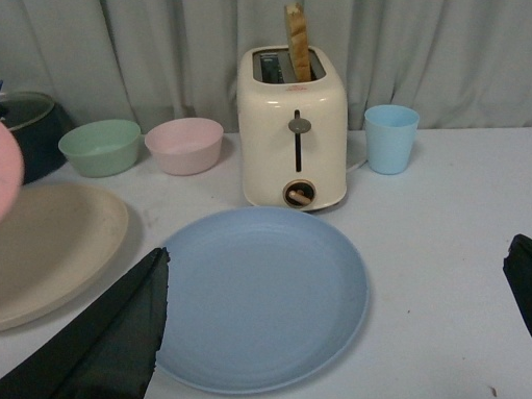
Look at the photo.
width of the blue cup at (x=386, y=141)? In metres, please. 0.064 metres
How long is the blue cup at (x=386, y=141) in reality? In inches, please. 4.1 inches
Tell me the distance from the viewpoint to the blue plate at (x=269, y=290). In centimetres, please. 41.8 centimetres
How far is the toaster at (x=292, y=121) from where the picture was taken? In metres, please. 0.445 metres
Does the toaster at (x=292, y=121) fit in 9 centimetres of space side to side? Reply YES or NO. NO
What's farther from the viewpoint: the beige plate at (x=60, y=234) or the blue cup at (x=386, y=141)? the blue cup
